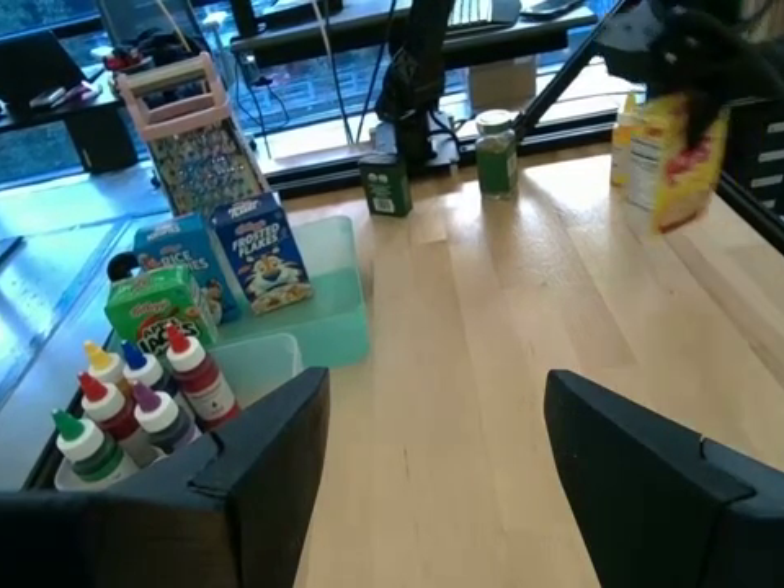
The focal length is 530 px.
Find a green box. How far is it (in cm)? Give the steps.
Position in the image: (155, 299)
Endpoints: (152, 269), (166, 350)
Apparent span = √((166 - 152)² + (350 - 269)²) = 82 px
Actual span ≈ 7.4 cm
Distance from the camera = focal length · actual span / apparent span = 530 · 7.4 / 82 = 47.8 cm
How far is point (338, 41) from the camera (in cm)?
111.6
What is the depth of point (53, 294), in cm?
239.7
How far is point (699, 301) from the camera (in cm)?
49.9
